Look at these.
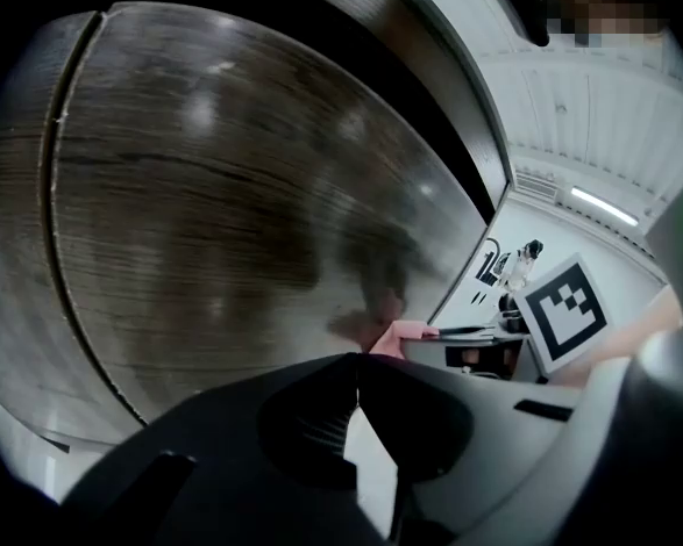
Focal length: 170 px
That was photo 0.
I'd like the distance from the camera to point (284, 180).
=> In camera coordinates, point (284, 180) has a depth of 7.2 centimeters.
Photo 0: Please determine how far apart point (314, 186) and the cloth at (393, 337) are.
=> Measured point to point, point (314, 186) and the cloth at (393, 337) are 17.6 centimeters apart.
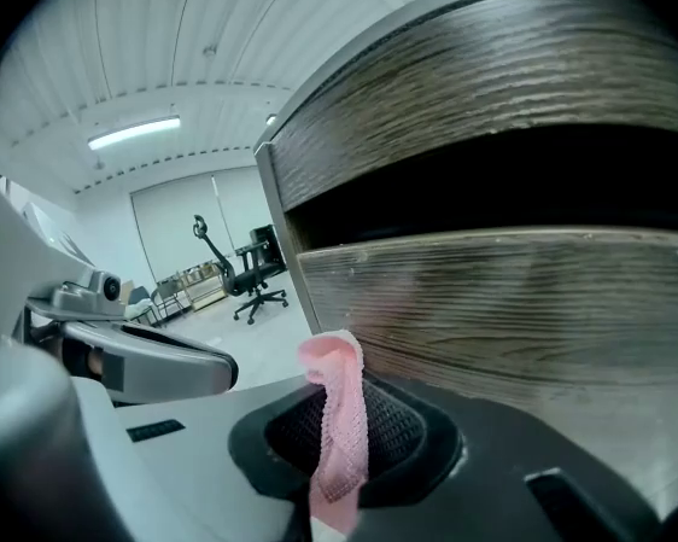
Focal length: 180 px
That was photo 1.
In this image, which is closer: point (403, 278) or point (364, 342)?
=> The nearer to the camera, of point (403, 278) and point (364, 342), is point (403, 278).
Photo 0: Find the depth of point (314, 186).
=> Along the camera's viewing axis, point (314, 186) is 8.0 centimeters out.
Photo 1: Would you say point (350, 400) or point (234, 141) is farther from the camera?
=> Comparing point (234, 141) and point (350, 400), the more distant object is point (234, 141).
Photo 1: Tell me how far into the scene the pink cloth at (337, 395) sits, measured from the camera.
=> The camera is separated from the pink cloth at (337, 395) by 7.9 centimeters.
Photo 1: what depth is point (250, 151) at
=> The depth of point (250, 151) is 361.0 centimeters.
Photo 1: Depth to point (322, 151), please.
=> Point (322, 151) lies at roughly 8.2 centimeters from the camera.
